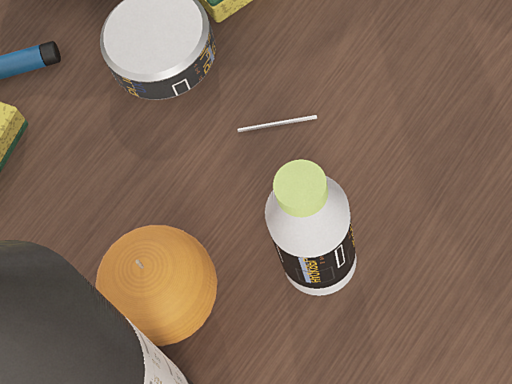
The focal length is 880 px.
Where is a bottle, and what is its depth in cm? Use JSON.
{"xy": [311, 228], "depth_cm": 50.4}
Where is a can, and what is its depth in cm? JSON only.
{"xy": [158, 46], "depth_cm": 65.5}
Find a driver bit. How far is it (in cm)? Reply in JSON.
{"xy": [277, 123], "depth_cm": 65.0}
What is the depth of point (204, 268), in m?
0.557
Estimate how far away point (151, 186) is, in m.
0.648
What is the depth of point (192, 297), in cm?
54.6
